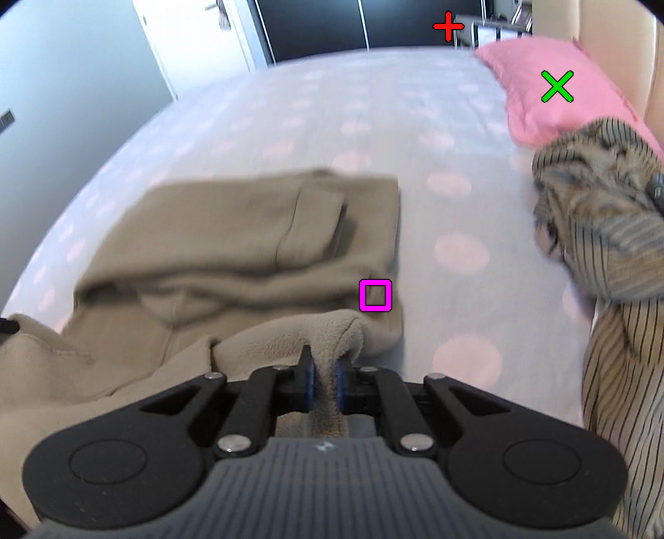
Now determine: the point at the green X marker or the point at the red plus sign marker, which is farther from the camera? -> The point at the red plus sign marker
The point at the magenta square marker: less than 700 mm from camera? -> Yes
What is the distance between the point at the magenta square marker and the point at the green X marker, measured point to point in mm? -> 727 mm
